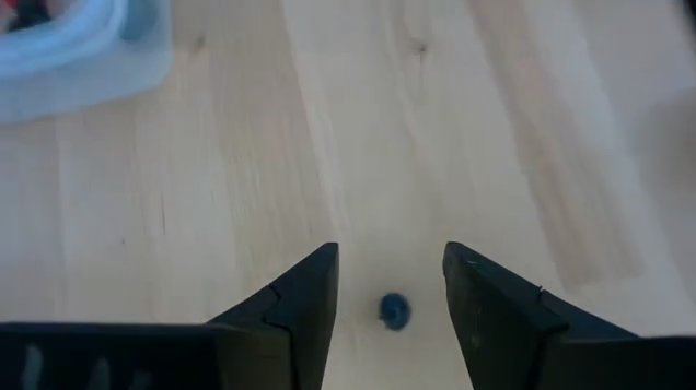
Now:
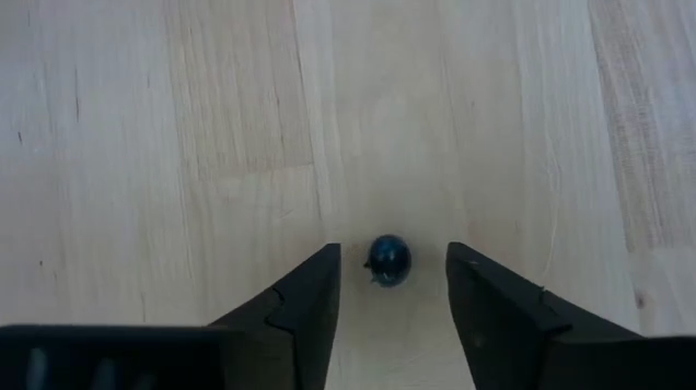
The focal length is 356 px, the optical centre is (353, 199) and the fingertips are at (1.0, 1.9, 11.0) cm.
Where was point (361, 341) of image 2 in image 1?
[377, 376]
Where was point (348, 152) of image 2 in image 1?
[357, 232]
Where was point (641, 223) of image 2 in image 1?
[568, 268]
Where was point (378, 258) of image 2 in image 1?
[385, 310]
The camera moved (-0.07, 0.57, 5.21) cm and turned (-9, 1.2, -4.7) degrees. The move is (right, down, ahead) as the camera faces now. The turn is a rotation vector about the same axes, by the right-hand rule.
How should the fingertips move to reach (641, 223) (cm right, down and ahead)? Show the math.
In image 1: (568, 268)
Lens distortion: small
With the camera's turn undone = (568, 268) rotated by (9, -1.2, 4.7) degrees = (550, 227)
Shift in x = 550 − 641 = -91 px
Pixels from centre = 550 − 353 = 197 px
Depth = (focal length × move right − pixels from centre × move ahead) ÷ shift = (356 × (-0.07) − 197 × 5.21) ÷ (-91) = (-24.92 − 1026.37) ÷ (-91) = -1051.29 ÷ (-91) = 11.6 cm
Right of the camera ≈ 9.6 cm
Down from the camera ≈ 0.8 cm
Offset = (right, down, depth) − fingertips = (9.6, 0.8, 11.6) − (1.0, 1.9, 11.0) = (8.6, -1.1, 0.6) cm
If I closed now, would that point be between the fingertips? no
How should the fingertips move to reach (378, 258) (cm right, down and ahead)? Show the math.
In image 1: (385, 310)
Lens distortion: small, but the parallax is too slight for a reliable depth
Depth ≈ 11.2 cm
Right of the camera = (x − centre x) × depth ÷ focal length = (378 − 353) × 11.2 ÷ 356 = 0.8 cm
Down from the camera = (y − centre y) × depth ÷ focal length = (258 − 199) × 11.2 ÷ 356 = 1.9 cm
Offset = (right, down, depth) − fingertips = (0.8, 1.9, 11.2) − (1.0, 1.9, 11.0) = (-0.2, 0.0, 0.2) cm
If I closed now, would that point be between the fingertips? yes
